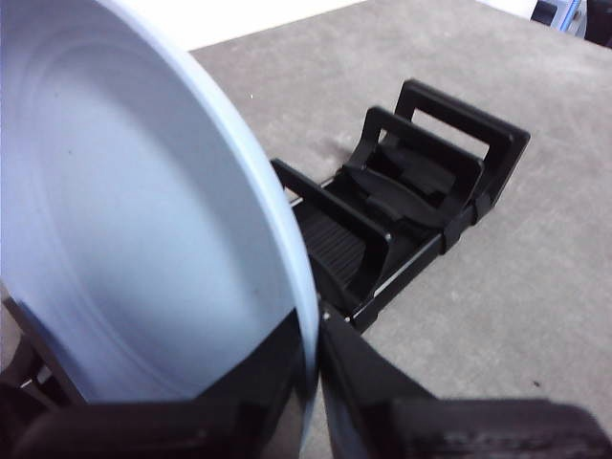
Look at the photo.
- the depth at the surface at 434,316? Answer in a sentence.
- The camera is separated from the surface at 434,316 by 31.5 centimetres.
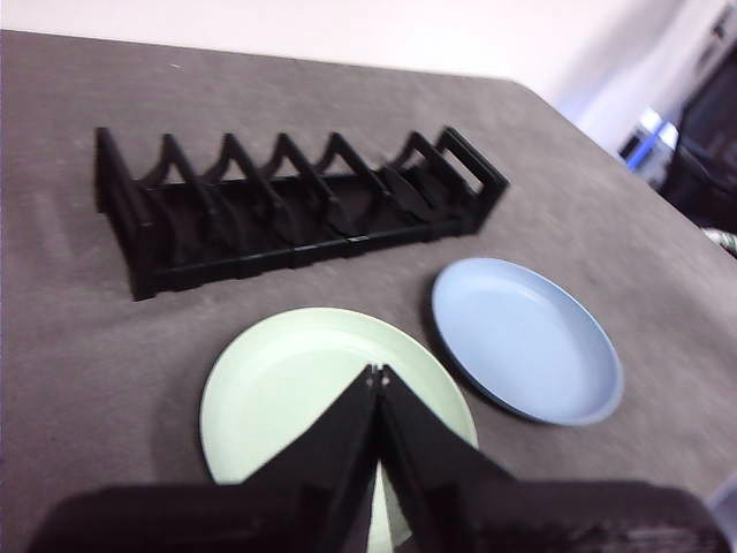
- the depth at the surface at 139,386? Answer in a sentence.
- The camera is separated from the surface at 139,386 by 36.1 centimetres.
